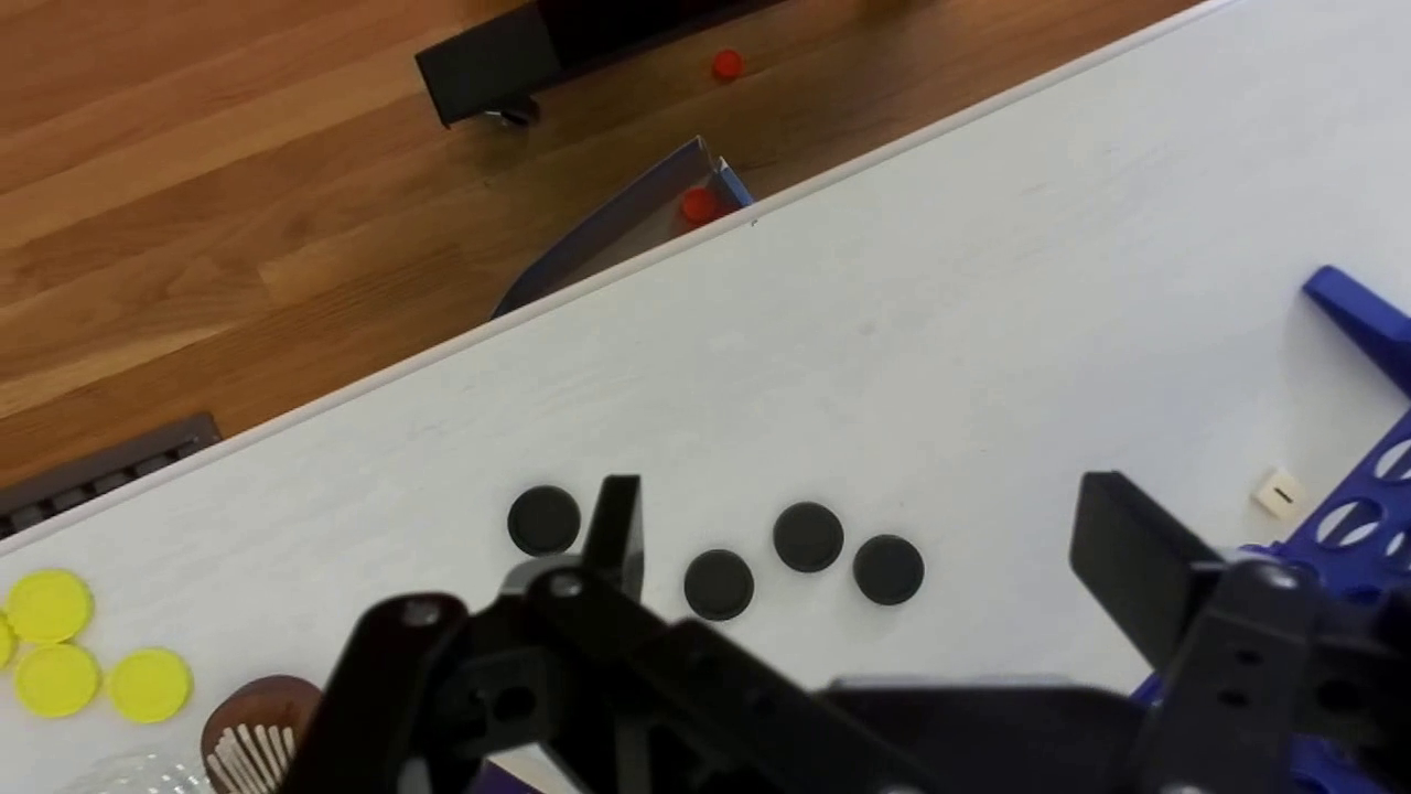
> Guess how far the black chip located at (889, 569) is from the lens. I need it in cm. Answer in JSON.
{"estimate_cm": 36.2}
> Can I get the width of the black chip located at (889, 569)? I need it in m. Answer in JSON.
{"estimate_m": 0.032}
